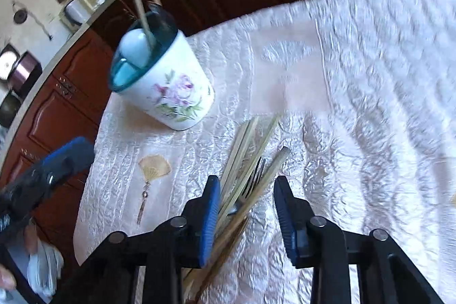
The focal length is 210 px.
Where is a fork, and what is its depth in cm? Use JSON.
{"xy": [256, 175], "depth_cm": 20.3}
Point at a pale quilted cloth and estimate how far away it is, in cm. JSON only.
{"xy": [416, 66], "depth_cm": 17.1}
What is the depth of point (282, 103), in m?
0.235
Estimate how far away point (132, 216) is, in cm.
24.3
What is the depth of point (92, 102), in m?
1.056
